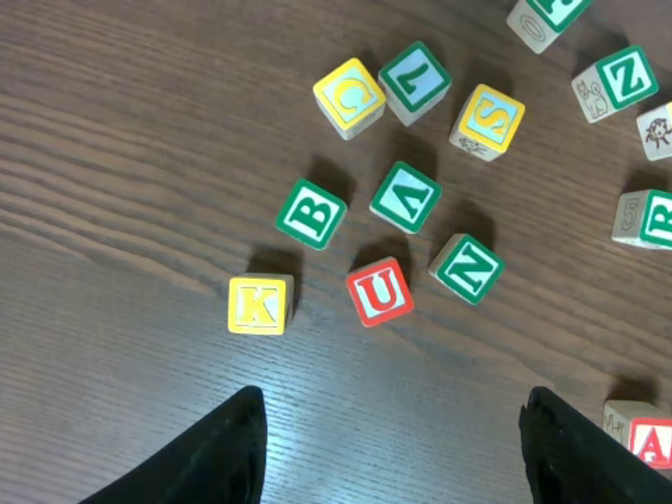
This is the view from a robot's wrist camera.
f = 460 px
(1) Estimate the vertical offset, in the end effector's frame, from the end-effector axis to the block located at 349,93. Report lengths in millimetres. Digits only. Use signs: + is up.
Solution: 42
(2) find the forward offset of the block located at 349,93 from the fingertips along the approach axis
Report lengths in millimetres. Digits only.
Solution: 187
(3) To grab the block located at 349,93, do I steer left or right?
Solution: left
